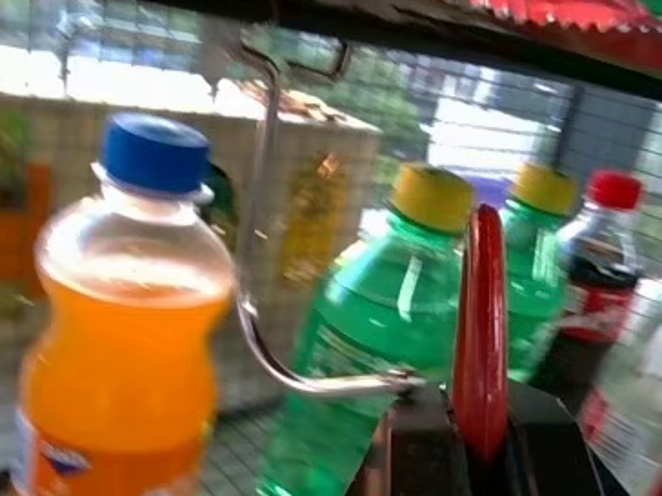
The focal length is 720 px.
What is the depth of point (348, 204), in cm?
46.4
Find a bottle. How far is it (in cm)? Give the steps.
Pixel: (115, 416)
Opposite edges: (38, 342), (210, 363)
Size in pixels = √((210 - 38)² + (363 - 342)²) = 173 px
Physical size ≈ 5.3 cm
Distance = focal length · physical size / size in pixels = 720 · 5.3 / 173 = 22.1 cm
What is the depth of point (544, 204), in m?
0.32
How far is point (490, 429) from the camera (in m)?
0.08
